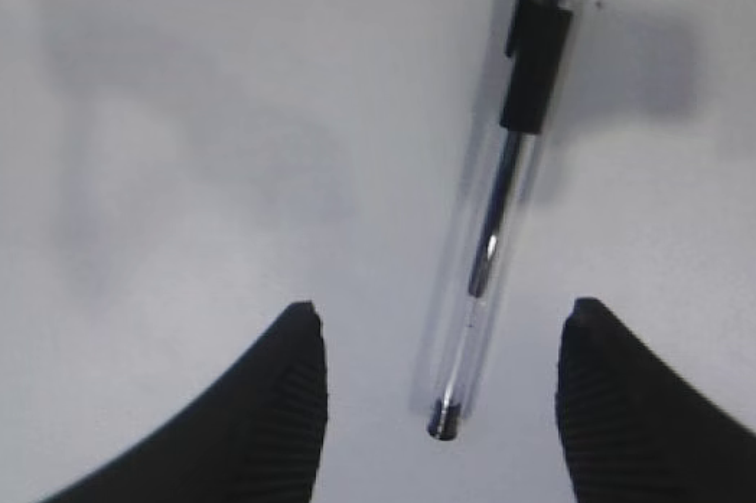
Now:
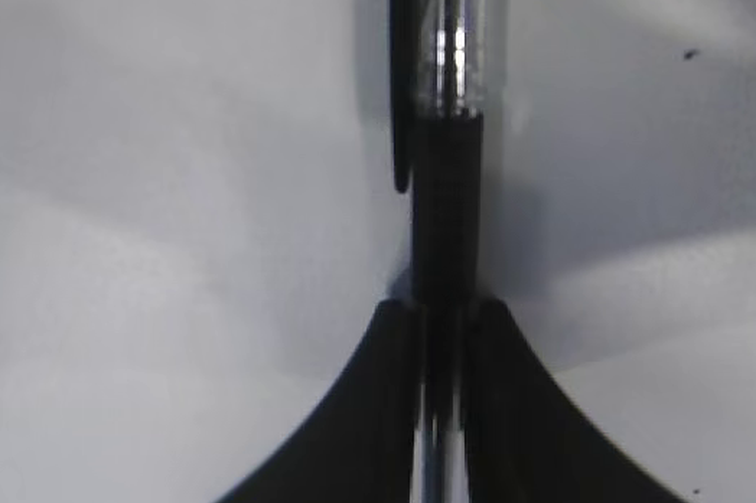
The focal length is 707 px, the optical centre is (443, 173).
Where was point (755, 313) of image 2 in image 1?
[649, 177]
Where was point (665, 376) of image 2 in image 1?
[593, 229]
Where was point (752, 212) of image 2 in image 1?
[641, 101]
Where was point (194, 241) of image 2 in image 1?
[272, 129]
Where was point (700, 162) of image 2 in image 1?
[605, 66]
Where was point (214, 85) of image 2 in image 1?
[296, 17]
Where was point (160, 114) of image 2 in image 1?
[260, 37]
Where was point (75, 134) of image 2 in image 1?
[203, 52]
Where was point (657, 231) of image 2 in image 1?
[581, 116]
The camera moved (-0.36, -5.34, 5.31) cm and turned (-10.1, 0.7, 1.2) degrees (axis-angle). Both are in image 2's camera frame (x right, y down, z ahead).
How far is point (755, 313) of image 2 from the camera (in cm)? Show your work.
Match in image 1: (649, 177)
Lens distortion: small
Corrected for the turn = (649, 177) rotated by (10.1, -0.7, -1.2) degrees = (641, 47)
Disparity in y = 47 - 313 = -266 px
Pixels from centre = 47 - 173 = -126 px
Depth = (focal length × move down - pixels from centre × move ahead) / disparity = (707 × (-5.34) - (-126) × 5.31) / (-266) = (-3775.38 - (-669.06)) / (-266) = -3106.32 / (-266) = 11.7 cm
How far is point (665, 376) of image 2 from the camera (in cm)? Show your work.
Match in image 1: (593, 229)
Lens distortion: small
Corrected for the turn = (593, 229) rotated by (10.1, -0.7, -1.2) degrees = (584, 101)
Disparity in y = 101 - 376 = -275 px
Pixels from centre = 101 - 173 = -72 px
Depth = (focal length × move down - pixels from centre × move ahead) / disparity = (707 × (-5.34) - (-72) × 5.31) / (-275) = (-3775.38 - (-382.32)) / (-275) = -3393.06 / (-275) = 12.3 cm
